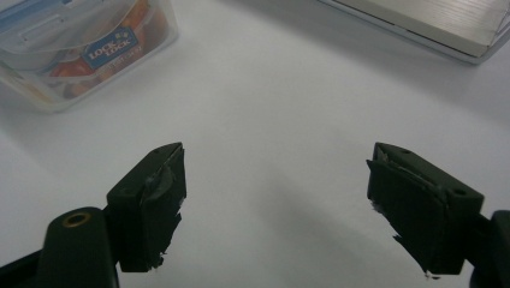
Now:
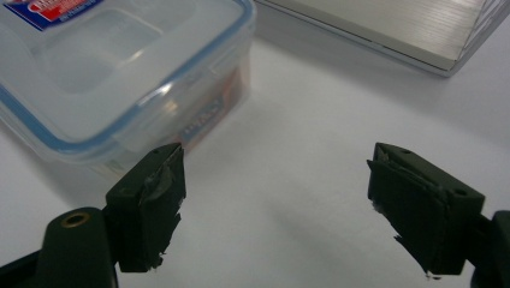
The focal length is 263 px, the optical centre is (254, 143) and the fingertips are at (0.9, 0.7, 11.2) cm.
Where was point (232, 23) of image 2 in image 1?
out of view
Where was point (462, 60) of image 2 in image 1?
[495, 46]
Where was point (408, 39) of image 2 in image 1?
[435, 22]
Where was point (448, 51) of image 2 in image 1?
[479, 35]
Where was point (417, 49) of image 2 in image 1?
[445, 33]
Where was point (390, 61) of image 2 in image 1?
[413, 47]
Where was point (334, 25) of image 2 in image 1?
[355, 7]
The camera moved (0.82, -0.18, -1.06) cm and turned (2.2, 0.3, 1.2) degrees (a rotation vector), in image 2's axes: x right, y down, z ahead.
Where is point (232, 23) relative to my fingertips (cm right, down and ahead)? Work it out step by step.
Match in image 1: out of view, so can't triangulate
Depth by eye: about 13.9 cm
Right of the camera = (x - centre x) * depth / focal length = (232 - 254) * 13.9 / 263 = -1.2 cm
Down from the camera = (y - centre y) * depth / focal length = (23 - 143) * 13.9 / 263 = -6.3 cm
Offset = (right, down, depth) - fingertips = (-1.2, -6.3, 13.9) - (0.9, 0.7, 11.2) = (-2.1, -7.0, 2.7) cm
Between the fingers? no
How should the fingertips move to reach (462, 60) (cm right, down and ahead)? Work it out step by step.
Match in image 1: (495, 46)
Lens distortion: small
Corrected for the turn = (495, 46) rotated by (-2.2, -0.3, -1.2) degrees = (487, 53)
Disparity in x = 487 - 462 = 25 px
Pixels from centre = 487 - 254 = 233 px
Depth = (focal length * move right - pixels from centre * move ahead) / disparity = (263 * 0.82 - 233 * (-1.06)) / 25 = (215.66 - (-246.98)) / 25 = 462.64 / 25 = 18.5 cm
Right of the camera: about 14.8 cm
Down from the camera: about -5.9 cm
Offset = (right, down, depth) - fingertips = (14.8, -5.9, 18.5) - (0.9, 0.7, 11.2) = (13.9, -6.6, 7.3) cm
Between the fingers? no
